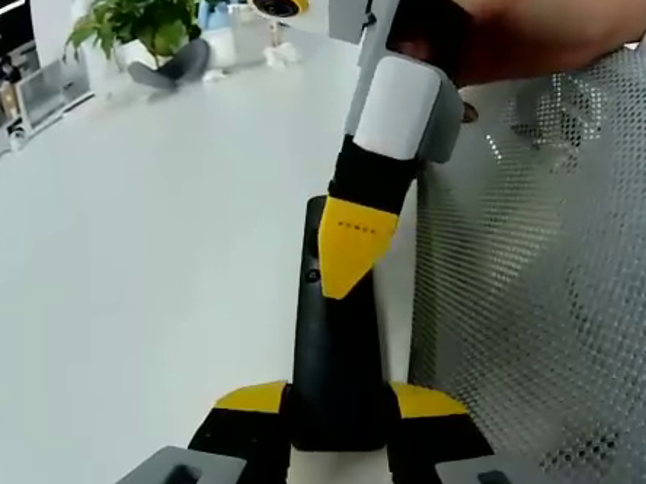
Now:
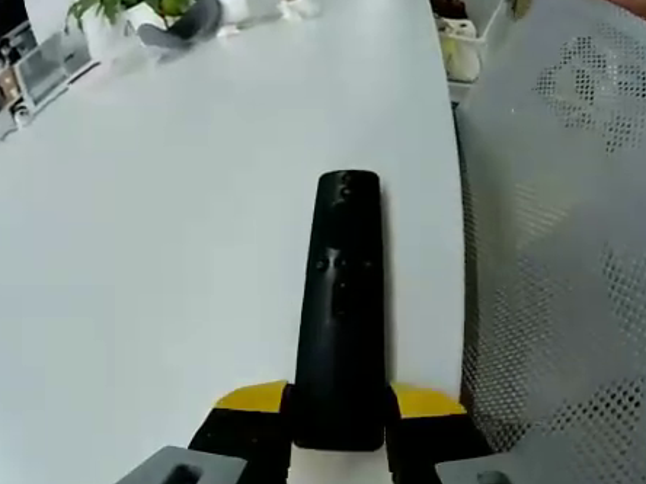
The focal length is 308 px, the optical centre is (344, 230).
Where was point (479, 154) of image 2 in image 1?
[445, 192]
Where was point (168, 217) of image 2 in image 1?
[136, 248]
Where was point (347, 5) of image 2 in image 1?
[326, 52]
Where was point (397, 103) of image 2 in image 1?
hidden
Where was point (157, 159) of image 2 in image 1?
[134, 193]
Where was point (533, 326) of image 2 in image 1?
[499, 363]
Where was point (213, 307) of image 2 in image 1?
[167, 336]
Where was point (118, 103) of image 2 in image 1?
[105, 138]
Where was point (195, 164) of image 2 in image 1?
[167, 200]
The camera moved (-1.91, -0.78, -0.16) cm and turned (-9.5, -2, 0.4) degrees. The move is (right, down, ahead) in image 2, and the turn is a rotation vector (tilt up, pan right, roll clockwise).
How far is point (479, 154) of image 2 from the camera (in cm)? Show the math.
Same point in image 1: (445, 192)
Lens distortion: too large to triangulate
Depth ≈ 21.6 cm
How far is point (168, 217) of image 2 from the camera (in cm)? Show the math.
Same point in image 1: (136, 248)
Lens distortion: too large to triangulate
Depth ≈ 19.0 cm
